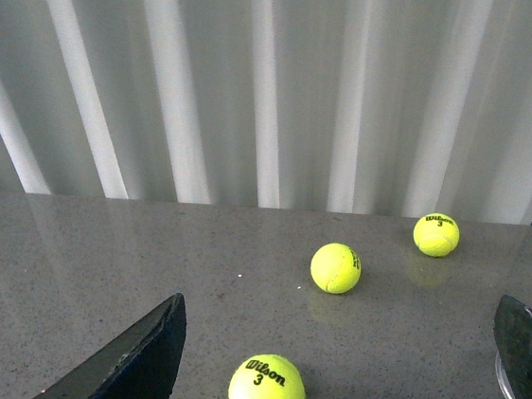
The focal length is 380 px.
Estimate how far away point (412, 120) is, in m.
0.64
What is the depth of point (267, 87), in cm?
59.6
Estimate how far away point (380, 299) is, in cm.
51.1
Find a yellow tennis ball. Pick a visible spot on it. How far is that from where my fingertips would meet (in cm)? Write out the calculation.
Where the fingertips would meet: pixel (335, 310), depth: about 10.2 cm
Yellow tennis ball: pixel (266, 386), depth: about 32.6 cm
Forward = object depth - fingertip depth = 32.6 - 10.2 = 22.4 cm
Right of the fingertips: about -4.0 cm
Down from the fingertips: about 11.3 cm
Distance = sqrt(forward^2 + right^2 + down^2) = sqrt(22.4^2 + (-4.0)^2 + 11.3^2) = 25.4 cm
